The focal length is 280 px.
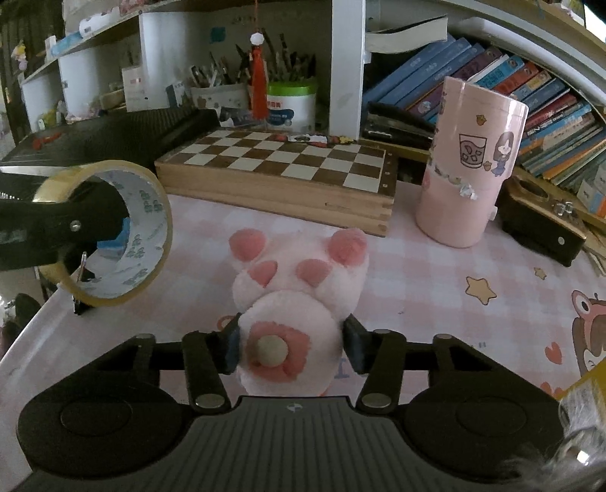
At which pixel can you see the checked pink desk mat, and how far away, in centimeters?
[416, 287], 21.9 centimeters

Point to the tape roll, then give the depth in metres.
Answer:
(148,242), 0.165 metres

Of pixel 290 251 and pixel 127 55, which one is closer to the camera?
pixel 290 251

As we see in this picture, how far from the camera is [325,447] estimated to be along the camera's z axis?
0.043m

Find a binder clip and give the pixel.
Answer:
[81, 276]

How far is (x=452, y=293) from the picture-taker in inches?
8.35

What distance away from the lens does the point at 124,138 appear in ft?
1.259

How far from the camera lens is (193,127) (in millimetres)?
393

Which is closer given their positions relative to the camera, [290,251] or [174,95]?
[290,251]

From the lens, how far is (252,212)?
0.977ft

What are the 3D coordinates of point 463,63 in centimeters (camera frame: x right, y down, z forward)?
(25.4, -27.9, 29.3)

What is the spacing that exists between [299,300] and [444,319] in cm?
14.2

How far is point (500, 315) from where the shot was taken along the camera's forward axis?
19.1 cm

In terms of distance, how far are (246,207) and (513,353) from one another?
0.968ft

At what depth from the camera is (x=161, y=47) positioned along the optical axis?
443 mm

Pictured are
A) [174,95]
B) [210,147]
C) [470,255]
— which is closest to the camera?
[470,255]

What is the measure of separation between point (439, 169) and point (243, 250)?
0.201 meters

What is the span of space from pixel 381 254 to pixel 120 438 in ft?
0.795

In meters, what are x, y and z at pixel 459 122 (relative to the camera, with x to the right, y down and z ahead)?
(0.143, -0.110, 0.193)

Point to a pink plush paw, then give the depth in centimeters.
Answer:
(305,276), 12.6 centimeters

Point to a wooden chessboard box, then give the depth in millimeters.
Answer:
[280,166], 284 millimeters

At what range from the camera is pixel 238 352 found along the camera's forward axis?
0.356 ft

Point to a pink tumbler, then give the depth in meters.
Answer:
[470,166], 0.204 meters
